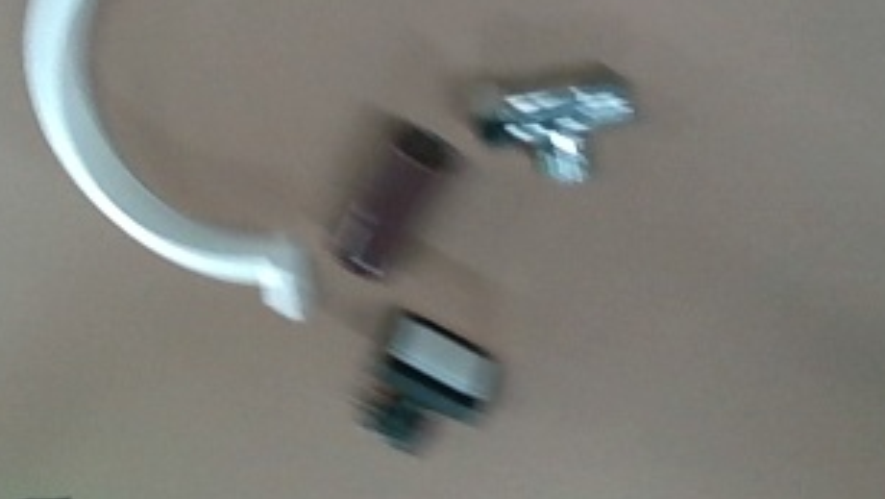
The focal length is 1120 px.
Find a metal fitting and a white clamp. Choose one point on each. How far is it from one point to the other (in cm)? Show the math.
Metal fitting: at (552, 116), depth ≈ 43.6 cm
White clamp: at (59, 53), depth ≈ 45.5 cm
Difference in the image plane ≈ 20.1 cm
Depth difference = 45.5 - 43.6 = 1.9 cm
Total distance = sqrt(difference in the image plane^2 + depth difference^2) = sqrt(20.1^2 + 1.9^2) = 20.2 cm
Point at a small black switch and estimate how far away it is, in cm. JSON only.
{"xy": [433, 379], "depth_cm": 47.9}
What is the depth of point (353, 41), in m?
0.452
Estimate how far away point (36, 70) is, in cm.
45.5
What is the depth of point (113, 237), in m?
0.505
